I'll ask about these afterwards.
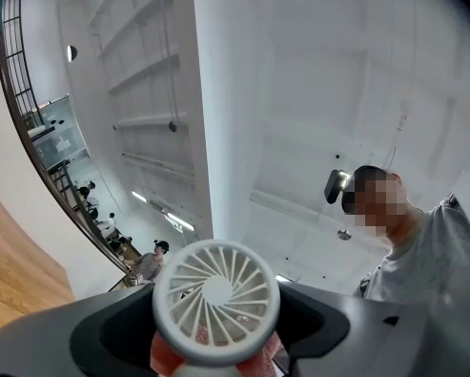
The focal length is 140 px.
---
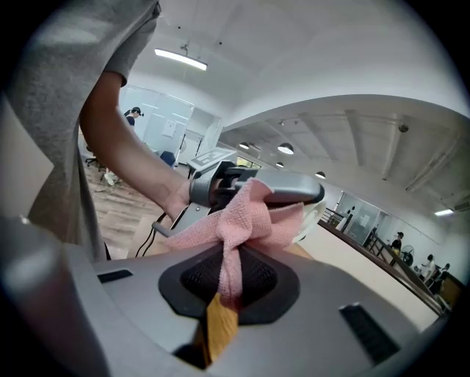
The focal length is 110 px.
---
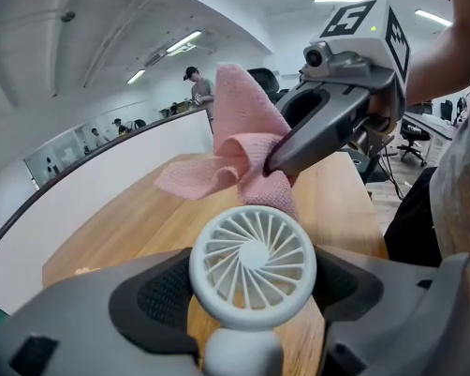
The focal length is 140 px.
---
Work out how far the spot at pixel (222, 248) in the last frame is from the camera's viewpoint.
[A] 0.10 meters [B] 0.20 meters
[A]
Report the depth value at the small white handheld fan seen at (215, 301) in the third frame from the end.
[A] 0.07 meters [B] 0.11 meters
[A]
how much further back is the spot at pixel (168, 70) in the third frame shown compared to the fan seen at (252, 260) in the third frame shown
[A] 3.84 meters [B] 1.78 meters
[A]
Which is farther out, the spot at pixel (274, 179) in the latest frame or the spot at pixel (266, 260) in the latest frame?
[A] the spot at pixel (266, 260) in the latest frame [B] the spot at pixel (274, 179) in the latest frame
[B]
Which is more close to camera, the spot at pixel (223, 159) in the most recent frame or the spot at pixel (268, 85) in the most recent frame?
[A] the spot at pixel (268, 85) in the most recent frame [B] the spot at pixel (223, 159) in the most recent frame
[B]
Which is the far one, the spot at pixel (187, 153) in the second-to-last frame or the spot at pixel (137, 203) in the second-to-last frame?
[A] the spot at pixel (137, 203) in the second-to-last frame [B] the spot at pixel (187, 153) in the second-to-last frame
[B]
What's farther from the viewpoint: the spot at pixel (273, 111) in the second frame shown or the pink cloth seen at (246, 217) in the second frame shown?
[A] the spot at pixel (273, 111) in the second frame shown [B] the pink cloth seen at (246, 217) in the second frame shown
[A]
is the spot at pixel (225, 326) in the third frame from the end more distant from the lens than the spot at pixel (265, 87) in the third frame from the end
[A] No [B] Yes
[A]
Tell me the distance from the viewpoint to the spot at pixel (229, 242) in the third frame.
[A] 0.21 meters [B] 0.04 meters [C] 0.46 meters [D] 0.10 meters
[D]
